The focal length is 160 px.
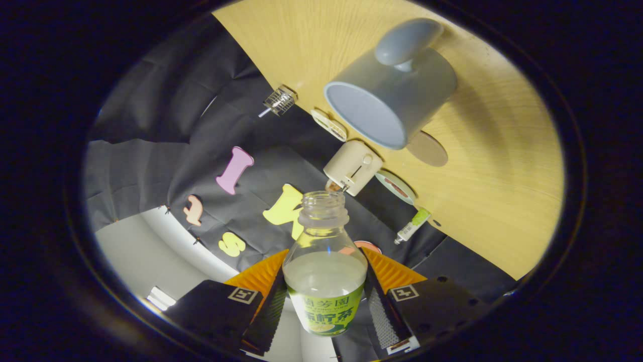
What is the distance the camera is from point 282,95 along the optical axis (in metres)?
0.442

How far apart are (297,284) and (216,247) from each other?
1.277m

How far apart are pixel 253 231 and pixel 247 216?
10.9 cm

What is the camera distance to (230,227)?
0.858 m

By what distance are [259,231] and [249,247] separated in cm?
19.2

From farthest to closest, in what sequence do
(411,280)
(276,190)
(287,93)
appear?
(276,190) > (287,93) > (411,280)

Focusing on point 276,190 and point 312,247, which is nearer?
point 312,247

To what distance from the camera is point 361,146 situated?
45.5 centimetres

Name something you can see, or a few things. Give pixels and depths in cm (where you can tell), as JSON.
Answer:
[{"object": "wooden table", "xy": [502, 190]}, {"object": "clear wire-patterned cube", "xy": [280, 100]}, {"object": "clear bottle", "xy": [325, 261]}, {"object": "round brown coaster", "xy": [427, 149]}, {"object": "beige toaster-like box", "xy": [353, 167], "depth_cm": 47.3}, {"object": "grey mug", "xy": [392, 100]}]

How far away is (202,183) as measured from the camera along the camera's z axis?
81.5 centimetres

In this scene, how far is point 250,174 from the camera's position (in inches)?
31.27

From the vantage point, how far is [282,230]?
0.862m

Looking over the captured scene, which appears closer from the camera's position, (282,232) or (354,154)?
(354,154)

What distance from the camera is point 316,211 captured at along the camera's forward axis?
0.092 meters

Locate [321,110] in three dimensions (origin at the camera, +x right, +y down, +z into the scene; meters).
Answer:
(-0.016, -0.278, 0.480)

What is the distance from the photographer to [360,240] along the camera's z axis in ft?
2.773

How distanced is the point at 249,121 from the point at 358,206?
760 mm

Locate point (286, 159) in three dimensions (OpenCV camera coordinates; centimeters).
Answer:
(-19.4, -14.1, 77.0)
